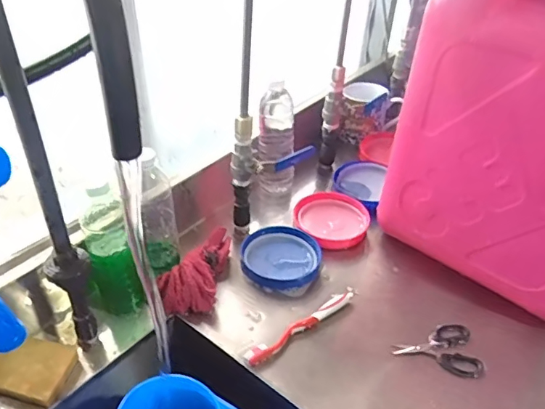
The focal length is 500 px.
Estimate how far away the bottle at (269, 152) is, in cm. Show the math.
Edge pixels: (278, 82), (270, 225)
Real size parallel to the image plane ≈ 25.1 cm
Size in the image = √((278 - 270)² + (225 - 82)²) = 143 px
Depth = focal length × real size / size in the image = 500 × 25.1 / 143 = 87.8 cm
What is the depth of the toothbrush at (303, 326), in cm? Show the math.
Edge pixels: (247, 363), (354, 293)
Real size parallel to the image plane ≈ 17.4 cm
Size in the image = √((354 - 247)² + (363 - 293)²) = 128 px
Depth = focal length × real size / size in the image = 500 × 17.4 / 128 = 68.0 cm
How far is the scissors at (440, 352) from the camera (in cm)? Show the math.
Edge pixels: (395, 347), (482, 376)
Real size parallel to the image plane ≈ 12.1 cm
Size in the image = √((482 - 395)² + (376 - 347)²) = 92 px
Depth = focal length × real size / size in the image = 500 × 12.1 / 92 = 65.8 cm
